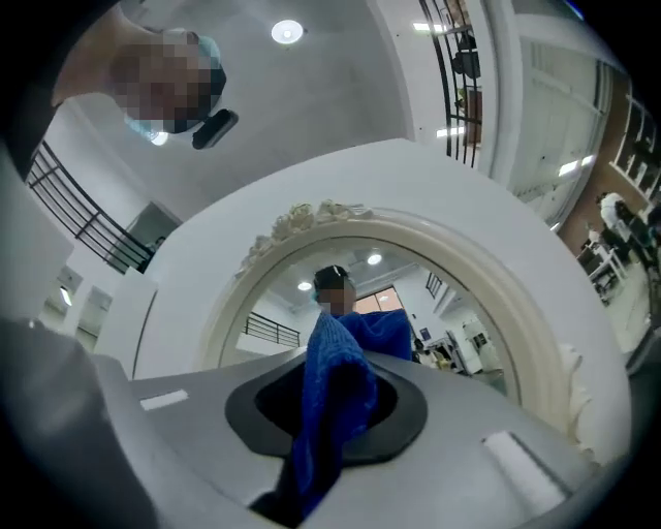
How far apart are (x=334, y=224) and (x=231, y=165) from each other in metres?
4.10

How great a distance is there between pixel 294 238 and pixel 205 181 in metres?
4.42

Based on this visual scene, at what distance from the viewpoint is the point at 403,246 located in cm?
23.4

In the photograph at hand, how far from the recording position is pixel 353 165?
49.9 centimetres

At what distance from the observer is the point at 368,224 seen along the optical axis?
0.25 metres

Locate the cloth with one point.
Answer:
[332,413]

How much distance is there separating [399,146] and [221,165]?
399.8 centimetres

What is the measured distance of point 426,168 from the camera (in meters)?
0.36

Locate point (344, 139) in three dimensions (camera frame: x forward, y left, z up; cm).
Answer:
(303.6, -33.8, 299.6)

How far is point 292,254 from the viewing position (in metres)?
0.33

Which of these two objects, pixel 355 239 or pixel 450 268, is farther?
pixel 355 239

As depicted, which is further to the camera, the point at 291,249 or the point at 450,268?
the point at 291,249

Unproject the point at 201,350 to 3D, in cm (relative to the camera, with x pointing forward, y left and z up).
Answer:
(23.3, 24.8, -15.9)

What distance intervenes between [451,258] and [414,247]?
0.06m

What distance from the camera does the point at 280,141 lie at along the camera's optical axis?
108.19 inches

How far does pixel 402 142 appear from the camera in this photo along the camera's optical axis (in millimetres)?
533

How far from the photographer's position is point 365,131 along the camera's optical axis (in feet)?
9.56

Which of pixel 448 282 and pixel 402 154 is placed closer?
pixel 448 282
